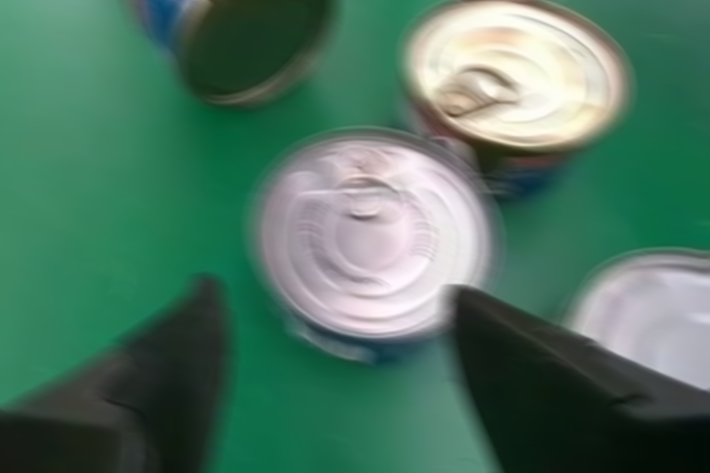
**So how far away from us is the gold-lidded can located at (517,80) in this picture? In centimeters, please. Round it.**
20

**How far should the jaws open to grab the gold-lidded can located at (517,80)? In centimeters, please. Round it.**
8

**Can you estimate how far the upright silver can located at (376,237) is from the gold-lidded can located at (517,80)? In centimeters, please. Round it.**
9

